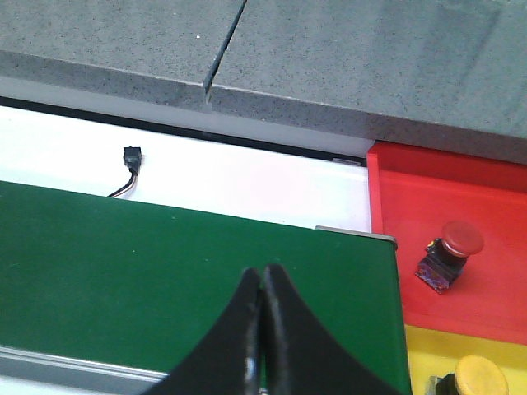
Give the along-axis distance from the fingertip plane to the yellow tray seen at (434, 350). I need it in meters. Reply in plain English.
Depth-wise, along the approach, the yellow tray seen at (434, 350) lies in front of the fingers by 0.21 m.

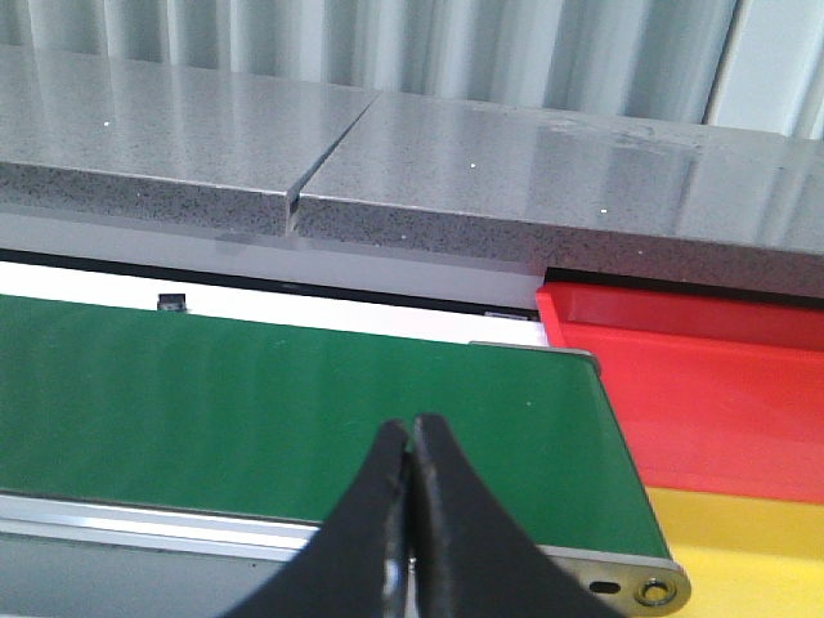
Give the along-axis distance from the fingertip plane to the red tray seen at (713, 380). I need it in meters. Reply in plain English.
Depth-wise, along the approach, the red tray seen at (713, 380) lies in front of the fingers by 0.34 m.

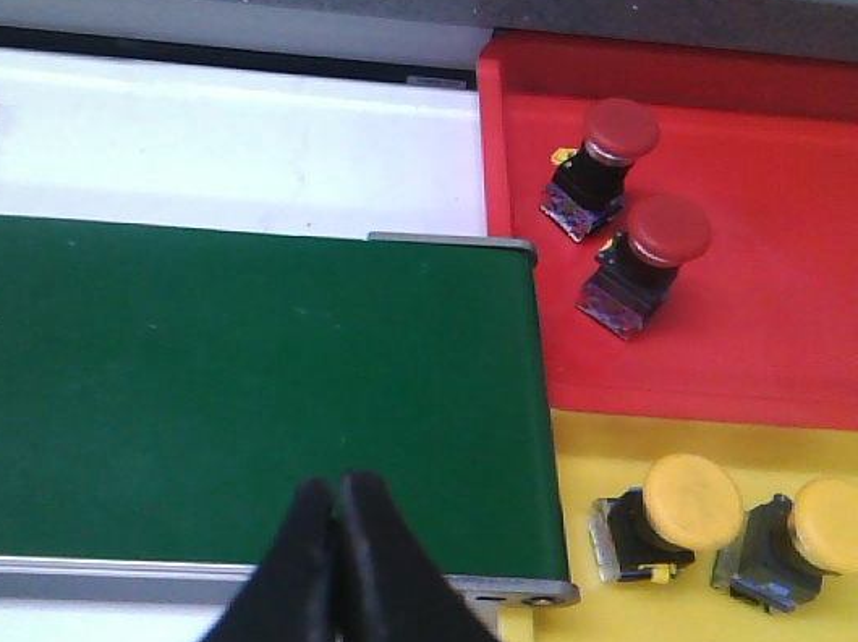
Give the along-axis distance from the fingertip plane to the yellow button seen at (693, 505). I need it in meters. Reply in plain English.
Depth-wise, along the approach, the yellow button seen at (693, 505) lies in front of the fingers by 0.16 m.

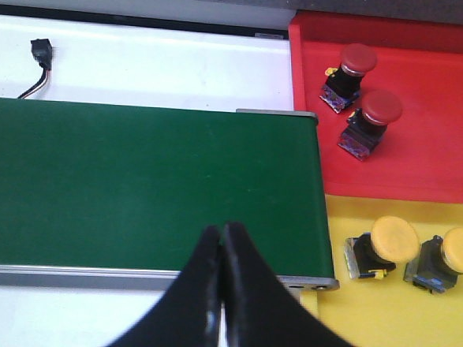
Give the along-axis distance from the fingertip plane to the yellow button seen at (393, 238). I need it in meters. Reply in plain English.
Depth-wise, along the approach, the yellow button seen at (393, 238) lies in front of the fingers by 0.16 m.

